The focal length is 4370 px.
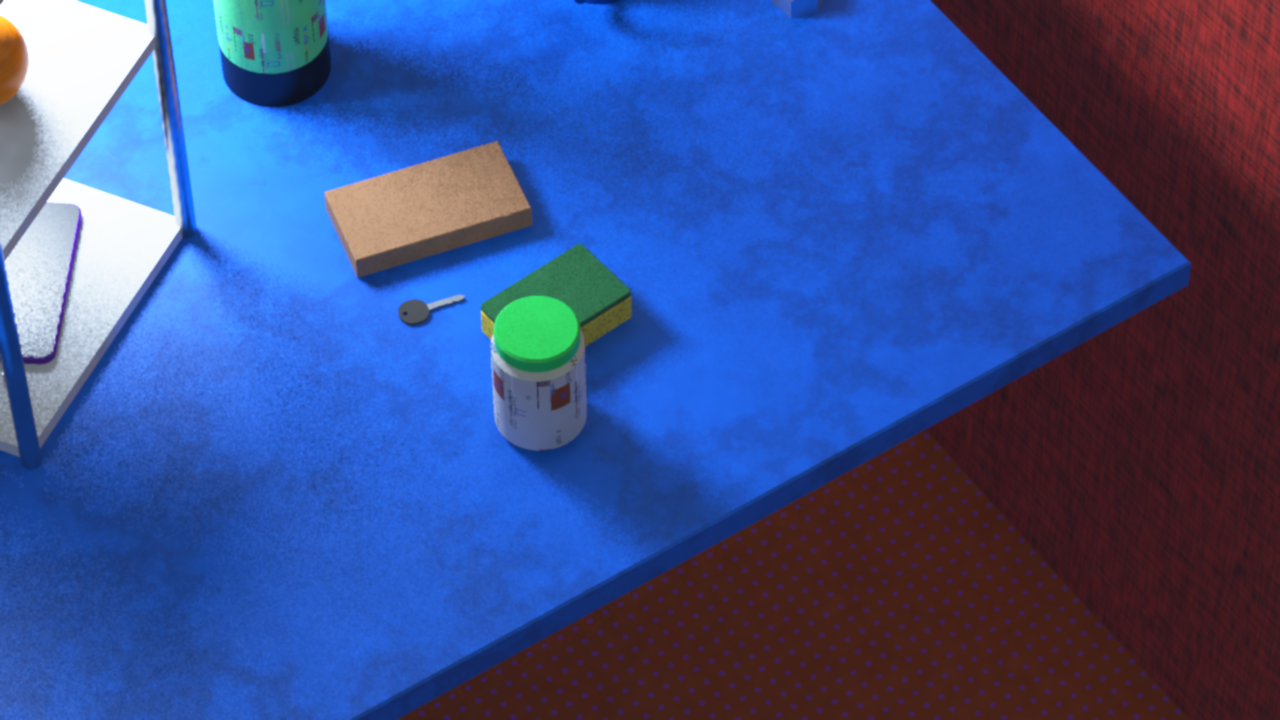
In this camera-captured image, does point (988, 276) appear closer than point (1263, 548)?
Yes

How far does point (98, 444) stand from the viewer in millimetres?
3284

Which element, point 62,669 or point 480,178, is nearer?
point 62,669

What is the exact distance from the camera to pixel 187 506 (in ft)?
10.65

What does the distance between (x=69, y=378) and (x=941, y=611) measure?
1.26 m

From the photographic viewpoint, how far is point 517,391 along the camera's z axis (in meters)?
3.22

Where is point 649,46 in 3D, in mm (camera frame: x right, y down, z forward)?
(8, -254, 3537)

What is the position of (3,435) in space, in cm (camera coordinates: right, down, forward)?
(-47.7, 5.7, 327.5)

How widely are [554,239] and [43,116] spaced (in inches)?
17.28

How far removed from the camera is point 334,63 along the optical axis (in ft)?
11.57

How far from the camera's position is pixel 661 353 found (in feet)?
10.94

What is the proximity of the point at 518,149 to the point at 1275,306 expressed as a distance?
692 millimetres

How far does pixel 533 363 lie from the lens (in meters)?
3.19

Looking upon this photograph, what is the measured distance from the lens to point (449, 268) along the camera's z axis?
3.39 m

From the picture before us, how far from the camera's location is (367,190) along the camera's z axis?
134.37 inches

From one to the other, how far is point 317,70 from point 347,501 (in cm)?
41.7
